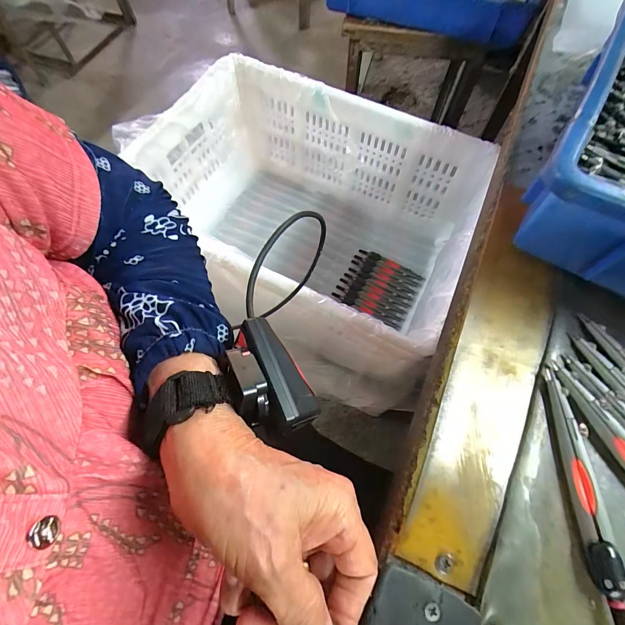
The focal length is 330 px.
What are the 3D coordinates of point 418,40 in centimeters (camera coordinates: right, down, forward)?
(21.6, -55.7, 67.7)

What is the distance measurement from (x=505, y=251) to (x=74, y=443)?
0.296 metres

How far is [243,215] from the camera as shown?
2.145ft

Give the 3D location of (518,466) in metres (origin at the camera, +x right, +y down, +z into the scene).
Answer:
(0.118, 0.088, 0.190)

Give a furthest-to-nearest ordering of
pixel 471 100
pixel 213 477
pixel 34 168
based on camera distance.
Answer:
pixel 471 100
pixel 34 168
pixel 213 477

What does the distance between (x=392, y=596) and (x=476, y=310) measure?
174 mm

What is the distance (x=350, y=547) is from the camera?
16.1cm

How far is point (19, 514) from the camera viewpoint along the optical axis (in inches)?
5.35

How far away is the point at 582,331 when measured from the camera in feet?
0.732

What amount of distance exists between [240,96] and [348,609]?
0.683 metres

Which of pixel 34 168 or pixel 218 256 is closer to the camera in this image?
pixel 34 168

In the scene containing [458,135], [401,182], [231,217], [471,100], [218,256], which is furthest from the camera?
[471,100]

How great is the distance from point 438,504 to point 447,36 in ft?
2.918

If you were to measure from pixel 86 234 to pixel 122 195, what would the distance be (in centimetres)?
3.8

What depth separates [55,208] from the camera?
0.184 m

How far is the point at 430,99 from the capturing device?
1.260 meters

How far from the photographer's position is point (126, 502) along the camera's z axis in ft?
0.606

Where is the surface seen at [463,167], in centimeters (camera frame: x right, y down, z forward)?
(22.6, -21.7, 49.6)

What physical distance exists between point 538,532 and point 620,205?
181 millimetres

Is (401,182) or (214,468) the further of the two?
(401,182)

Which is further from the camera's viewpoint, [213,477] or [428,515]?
[428,515]

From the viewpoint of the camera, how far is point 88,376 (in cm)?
16.5

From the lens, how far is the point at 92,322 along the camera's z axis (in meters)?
0.169
